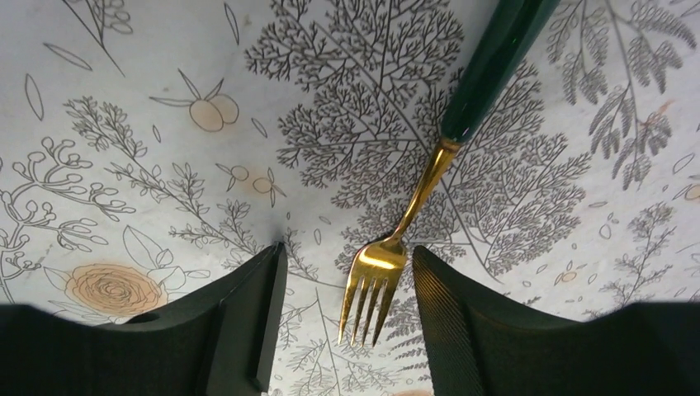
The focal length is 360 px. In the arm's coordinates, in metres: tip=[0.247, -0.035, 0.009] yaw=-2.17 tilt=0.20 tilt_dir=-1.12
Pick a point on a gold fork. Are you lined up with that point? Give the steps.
Gold fork: at (365, 286)
Spot straight below the gripper: (346, 244)
Error right in the picture: about 0.008 m
Error up in the picture: about -0.026 m
Picture right, in the arm's axes = (cos(yaw), sin(yaw)) = (cos(-2.17), sin(-2.17)) = (-0.564, -0.826)
Picture up, in the arm's axes = (-sin(yaw), cos(yaw)) = (0.826, -0.564)
Move = error right * picture right + error up * picture up = 0.008 * (-0.564, -0.826) + (-0.026) * (0.826, -0.564) = (-0.026, 0.008) m
Goal = tip + move = (0.247, -0.035) + (-0.026, 0.008) = (0.221, -0.027) m
Length of the move = sqrt((-0.026)^2 + 0.008^2) = 0.027 m
Lined up (within 0.02 m)? 0.027 >= 0.02, so no
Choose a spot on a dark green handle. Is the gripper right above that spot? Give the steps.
Dark green handle: at (494, 67)
Spot straight below the gripper: (346, 244)
Error right in the picture: about 0.042 m
Error up in the picture: about 0.076 m
Picture right, in the arm's axes = (cos(yaw), sin(yaw)) = (cos(-2.17), sin(-2.17)) = (-0.564, -0.826)
Picture up, in the arm's axes = (-sin(yaw), cos(yaw)) = (0.826, -0.564)
Move = error right * picture right + error up * picture up = 0.042 * (-0.564, -0.826) + 0.076 * (0.826, -0.564) = (0.039, -0.078) m
Goal = tip + move = (0.247, -0.035) + (0.039, -0.078) = (0.286, -0.113) m
Length of the move = sqrt(0.039^2 + (-0.078)^2) = 0.087 m
Lined up (within 0.02 m)? 0.087 >= 0.02, so no
